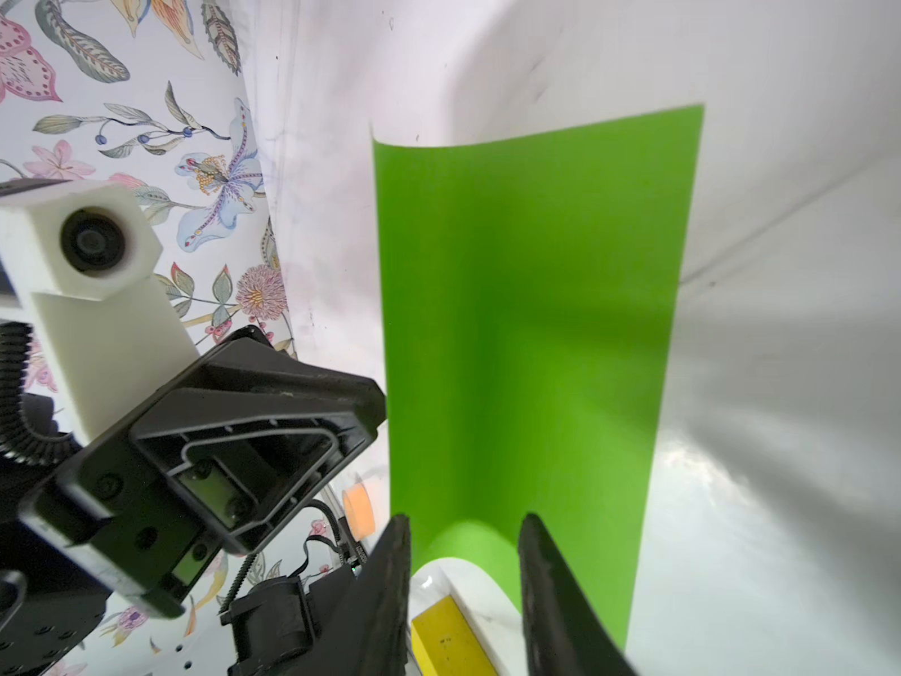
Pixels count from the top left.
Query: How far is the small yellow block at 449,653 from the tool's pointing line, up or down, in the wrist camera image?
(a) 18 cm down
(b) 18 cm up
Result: a
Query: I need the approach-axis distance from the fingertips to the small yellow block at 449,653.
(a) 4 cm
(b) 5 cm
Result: b
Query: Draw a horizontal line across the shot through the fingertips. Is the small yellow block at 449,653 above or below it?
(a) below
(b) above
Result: a
